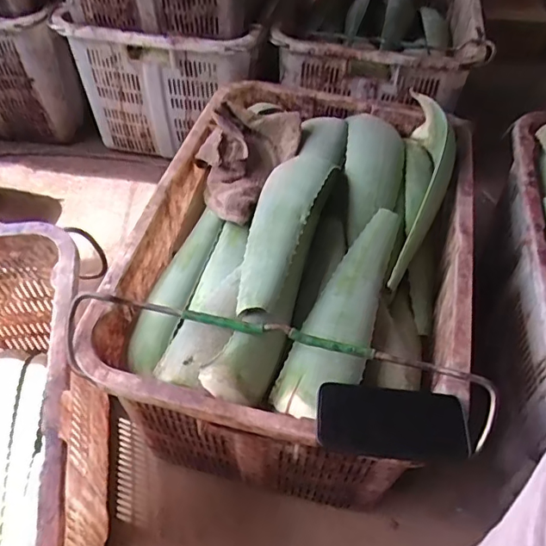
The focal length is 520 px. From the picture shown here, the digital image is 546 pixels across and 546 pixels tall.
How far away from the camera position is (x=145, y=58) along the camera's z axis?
4.021 feet

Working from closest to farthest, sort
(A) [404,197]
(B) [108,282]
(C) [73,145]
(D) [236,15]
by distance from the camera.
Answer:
(B) [108,282] → (A) [404,197] → (D) [236,15] → (C) [73,145]

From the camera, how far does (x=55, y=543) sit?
50.4 cm

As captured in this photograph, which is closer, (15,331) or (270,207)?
(270,207)

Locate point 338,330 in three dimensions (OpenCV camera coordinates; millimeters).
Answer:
(86, 75, 687)

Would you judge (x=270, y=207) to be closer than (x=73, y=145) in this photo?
Yes

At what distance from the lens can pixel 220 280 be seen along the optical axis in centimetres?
71.4

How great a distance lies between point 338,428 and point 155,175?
3.558ft

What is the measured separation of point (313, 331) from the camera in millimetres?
678

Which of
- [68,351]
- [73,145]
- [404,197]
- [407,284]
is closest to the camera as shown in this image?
[68,351]

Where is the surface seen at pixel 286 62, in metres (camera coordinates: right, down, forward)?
(0.032, -0.508, 1.264)

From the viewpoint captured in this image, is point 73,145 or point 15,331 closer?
point 15,331

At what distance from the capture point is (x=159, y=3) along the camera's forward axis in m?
1.12

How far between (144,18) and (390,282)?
2.742 feet

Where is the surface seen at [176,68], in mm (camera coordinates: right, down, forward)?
(-228, -481, 1233)

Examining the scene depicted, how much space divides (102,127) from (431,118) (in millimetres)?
898

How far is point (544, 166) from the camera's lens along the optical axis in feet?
3.09

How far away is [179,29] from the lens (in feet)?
3.83

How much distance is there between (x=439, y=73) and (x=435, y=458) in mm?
1108

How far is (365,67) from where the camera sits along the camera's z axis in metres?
1.31

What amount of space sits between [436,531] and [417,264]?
0.43 meters

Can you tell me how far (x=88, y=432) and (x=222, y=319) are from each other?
0.975 ft

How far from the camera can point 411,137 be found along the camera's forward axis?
1.06 meters
